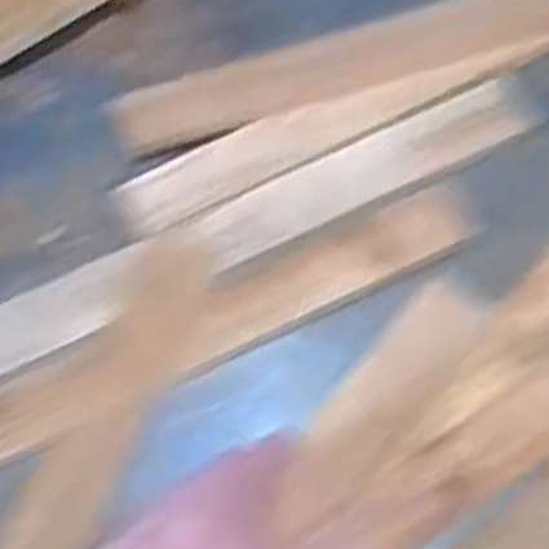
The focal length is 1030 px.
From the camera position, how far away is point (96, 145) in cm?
77.8

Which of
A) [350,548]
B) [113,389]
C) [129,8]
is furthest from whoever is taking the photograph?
[129,8]

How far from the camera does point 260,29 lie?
0.861 m

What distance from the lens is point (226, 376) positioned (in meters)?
0.693

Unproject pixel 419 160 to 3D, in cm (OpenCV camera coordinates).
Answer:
(10.6, -8.1, 76.3)

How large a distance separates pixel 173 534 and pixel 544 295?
1.013 ft

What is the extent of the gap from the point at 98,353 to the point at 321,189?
19.6 centimetres

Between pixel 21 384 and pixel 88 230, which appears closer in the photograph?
pixel 21 384

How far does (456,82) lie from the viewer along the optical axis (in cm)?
79.6

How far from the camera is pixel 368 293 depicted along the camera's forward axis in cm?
71.4

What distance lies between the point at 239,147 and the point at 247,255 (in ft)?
0.307

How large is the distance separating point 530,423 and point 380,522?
11.7 centimetres

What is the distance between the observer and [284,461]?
0.610m

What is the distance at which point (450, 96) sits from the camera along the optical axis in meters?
0.791

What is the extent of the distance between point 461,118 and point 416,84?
0.043 meters

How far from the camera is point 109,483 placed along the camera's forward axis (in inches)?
26.31

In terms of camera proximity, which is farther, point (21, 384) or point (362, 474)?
point (21, 384)

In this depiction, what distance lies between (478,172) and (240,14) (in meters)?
0.241

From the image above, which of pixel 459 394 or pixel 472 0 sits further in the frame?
pixel 472 0

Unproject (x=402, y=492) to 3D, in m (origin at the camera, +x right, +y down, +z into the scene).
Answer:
(0.077, 0.131, 0.606)

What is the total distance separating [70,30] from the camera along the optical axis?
0.831m

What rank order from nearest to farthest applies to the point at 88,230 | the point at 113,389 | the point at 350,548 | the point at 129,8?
the point at 350,548
the point at 113,389
the point at 88,230
the point at 129,8

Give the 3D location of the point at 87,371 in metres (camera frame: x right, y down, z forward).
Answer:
(-0.125, 0.065, 0.687)
